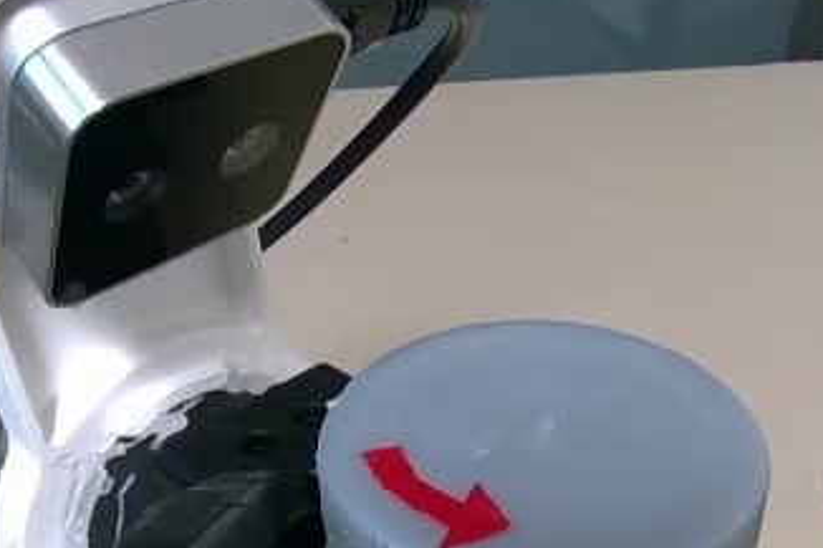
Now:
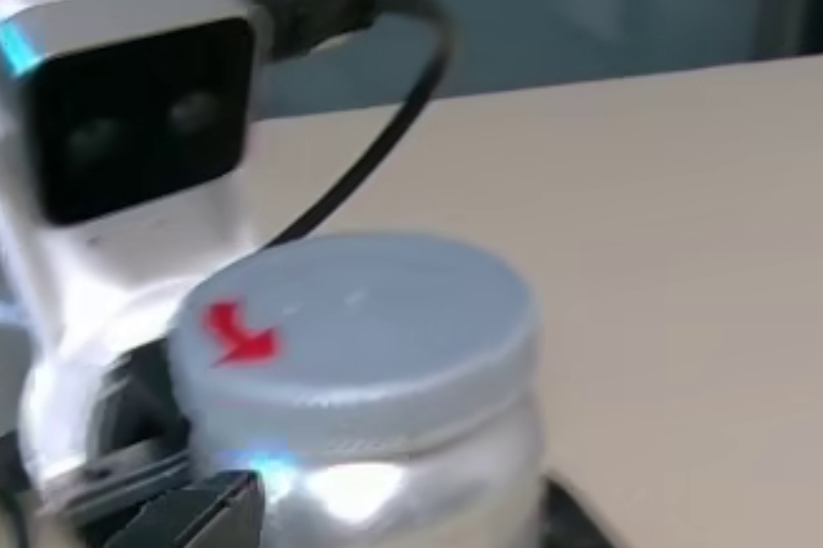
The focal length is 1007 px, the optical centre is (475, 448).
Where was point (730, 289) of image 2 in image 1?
[777, 321]
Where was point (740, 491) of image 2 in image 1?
out of view
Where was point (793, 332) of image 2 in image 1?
out of view
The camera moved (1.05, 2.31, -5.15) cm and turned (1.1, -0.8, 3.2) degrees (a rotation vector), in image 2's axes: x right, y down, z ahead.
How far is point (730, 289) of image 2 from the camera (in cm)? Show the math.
In image 1: (777, 321)
Lens distortion: small
With the camera's turn undone = (777, 321) rotated by (-1.1, 0.8, -3.2) degrees = (785, 323)
Shift in x = 785 - 730 = 55 px
Pixels from centre = 785 - 475 = 310 px
Depth = (focal length × move right - pixels from centre × move ahead) / shift = (1007 × 1.05 - 310 × (-5.15)) / 55 = (1057.35 - (-1596.5)) / 55 = 2653.85 / 55 = 48.3 cm
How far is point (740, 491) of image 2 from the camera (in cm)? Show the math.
In image 1: out of view, so can't triangulate
Estimated depth ≈ 36.3 cm
